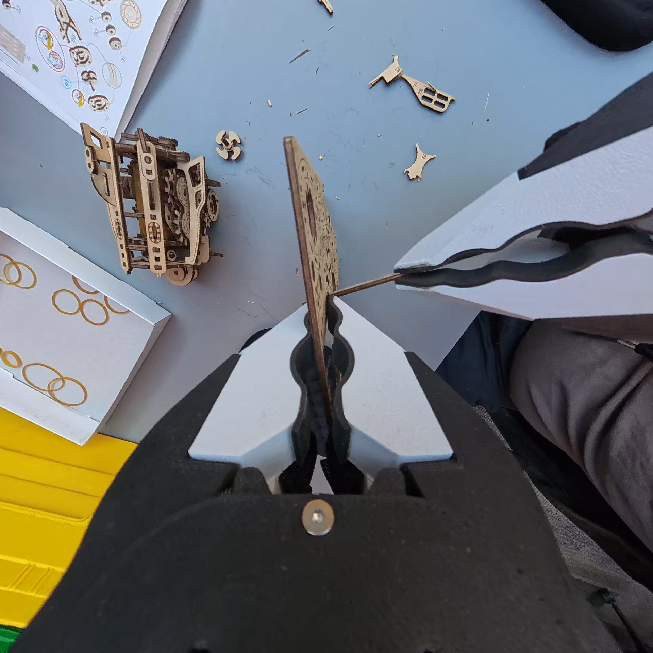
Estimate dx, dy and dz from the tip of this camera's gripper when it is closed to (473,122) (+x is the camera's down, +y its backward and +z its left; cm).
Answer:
(-15.5, -7.5, -12.3)

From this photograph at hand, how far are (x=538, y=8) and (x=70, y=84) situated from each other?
36.0 cm

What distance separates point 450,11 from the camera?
0.203m

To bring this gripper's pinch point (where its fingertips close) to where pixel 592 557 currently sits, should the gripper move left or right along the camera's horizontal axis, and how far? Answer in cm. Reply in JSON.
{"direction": "right", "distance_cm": 132.0}

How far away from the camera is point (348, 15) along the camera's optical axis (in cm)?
20.4

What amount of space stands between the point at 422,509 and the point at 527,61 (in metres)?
0.321

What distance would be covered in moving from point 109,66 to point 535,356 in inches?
20.99

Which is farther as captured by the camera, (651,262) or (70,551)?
(70,551)

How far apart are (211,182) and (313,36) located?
135 mm

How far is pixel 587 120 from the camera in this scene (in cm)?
8.6

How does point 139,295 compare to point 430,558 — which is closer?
point 430,558

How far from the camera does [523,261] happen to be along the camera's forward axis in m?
0.133

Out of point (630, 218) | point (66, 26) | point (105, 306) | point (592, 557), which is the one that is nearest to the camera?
point (630, 218)

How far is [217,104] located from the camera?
22.4 centimetres

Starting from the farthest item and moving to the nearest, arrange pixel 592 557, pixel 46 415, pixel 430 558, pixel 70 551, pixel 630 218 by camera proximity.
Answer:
1. pixel 592 557
2. pixel 70 551
3. pixel 46 415
4. pixel 630 218
5. pixel 430 558

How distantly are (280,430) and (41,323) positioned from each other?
0.366 metres

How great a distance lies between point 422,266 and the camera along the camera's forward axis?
0.135 m

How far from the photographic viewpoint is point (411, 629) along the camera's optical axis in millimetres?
38

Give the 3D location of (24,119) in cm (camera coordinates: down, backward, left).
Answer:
(-17.2, -22.8, 25.1)

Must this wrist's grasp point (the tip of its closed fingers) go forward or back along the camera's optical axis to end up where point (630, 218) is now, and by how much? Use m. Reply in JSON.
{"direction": "back", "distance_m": 0.062}

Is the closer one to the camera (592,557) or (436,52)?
(436,52)

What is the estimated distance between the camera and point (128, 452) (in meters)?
0.331

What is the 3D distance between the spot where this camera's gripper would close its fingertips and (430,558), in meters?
0.121

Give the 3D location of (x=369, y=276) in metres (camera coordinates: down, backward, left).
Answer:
(-0.050, -0.274, -0.043)

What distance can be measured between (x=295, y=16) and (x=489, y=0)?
0.143 metres

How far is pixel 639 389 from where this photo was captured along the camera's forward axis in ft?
0.936

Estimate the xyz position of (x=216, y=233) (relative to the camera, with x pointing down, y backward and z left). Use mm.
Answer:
(-88, -259, 104)
